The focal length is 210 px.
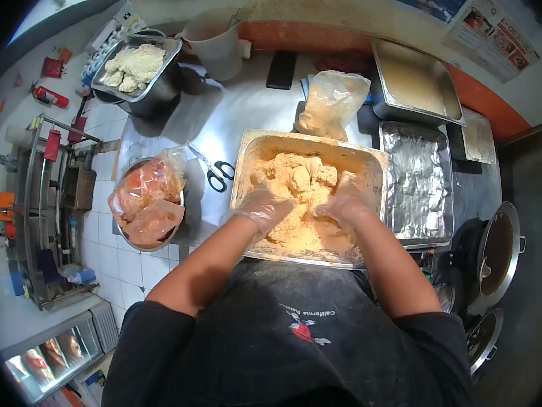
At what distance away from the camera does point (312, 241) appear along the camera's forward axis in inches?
19.94

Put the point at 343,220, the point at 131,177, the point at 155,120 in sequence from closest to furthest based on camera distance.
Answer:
the point at 343,220 → the point at 131,177 → the point at 155,120

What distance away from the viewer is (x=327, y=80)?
17.29 inches

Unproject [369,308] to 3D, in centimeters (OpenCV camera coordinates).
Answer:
(14.2, 15.5, 25.1)

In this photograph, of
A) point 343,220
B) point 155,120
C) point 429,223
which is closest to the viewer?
point 343,220

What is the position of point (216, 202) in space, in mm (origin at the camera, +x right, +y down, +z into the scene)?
(-150, -4, 560)

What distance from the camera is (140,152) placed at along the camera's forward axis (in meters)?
0.587

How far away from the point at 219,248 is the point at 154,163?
319 mm

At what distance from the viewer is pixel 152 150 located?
1.926 ft

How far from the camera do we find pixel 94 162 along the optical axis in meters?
1.597

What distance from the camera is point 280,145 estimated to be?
1.533 feet

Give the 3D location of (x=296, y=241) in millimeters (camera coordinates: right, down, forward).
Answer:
(62, 91, 490)

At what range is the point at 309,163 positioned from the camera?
0.471 meters

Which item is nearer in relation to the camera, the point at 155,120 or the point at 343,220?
the point at 343,220

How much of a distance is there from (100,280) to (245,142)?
224.1 cm

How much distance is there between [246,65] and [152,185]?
48.2 centimetres

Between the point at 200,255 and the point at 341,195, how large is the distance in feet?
0.937

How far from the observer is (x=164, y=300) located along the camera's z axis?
272mm

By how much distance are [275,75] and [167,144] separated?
41.0 cm

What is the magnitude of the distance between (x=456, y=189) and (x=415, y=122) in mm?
510

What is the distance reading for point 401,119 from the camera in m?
0.531

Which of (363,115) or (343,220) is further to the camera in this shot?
(363,115)
